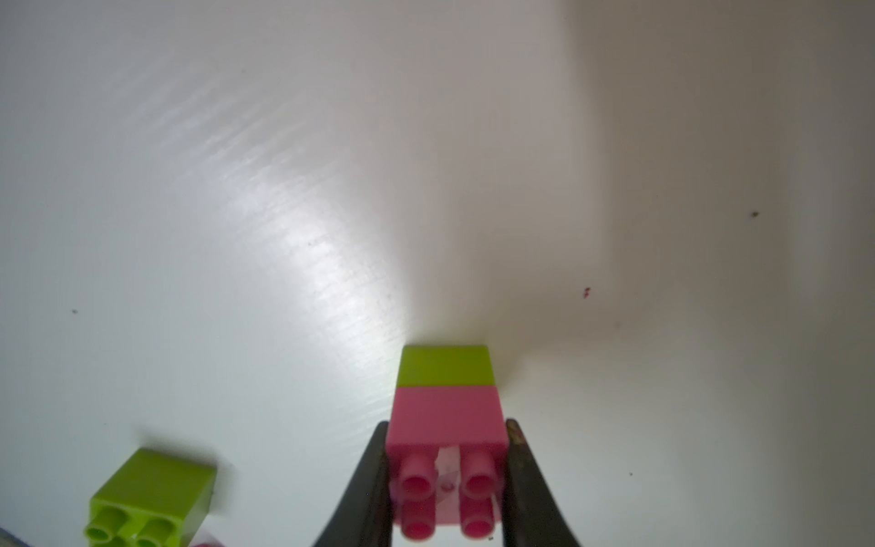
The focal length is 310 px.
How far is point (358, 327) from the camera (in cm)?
11.0
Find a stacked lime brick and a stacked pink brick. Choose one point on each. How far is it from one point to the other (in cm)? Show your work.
Stacked lime brick: pixel (445, 365), depth ≈ 10.3 cm
Stacked pink brick: pixel (445, 414), depth ≈ 8.3 cm
Offset in the image plane ≈ 0.6 cm
Depth offset = 10.3 - 8.3 = 2.0 cm
Total distance = √(offset in the image plane² + depth offset²) = √(0.6² + 2.0²) = 2.1 cm
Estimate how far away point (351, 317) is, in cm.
10.9
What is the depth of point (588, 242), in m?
0.105
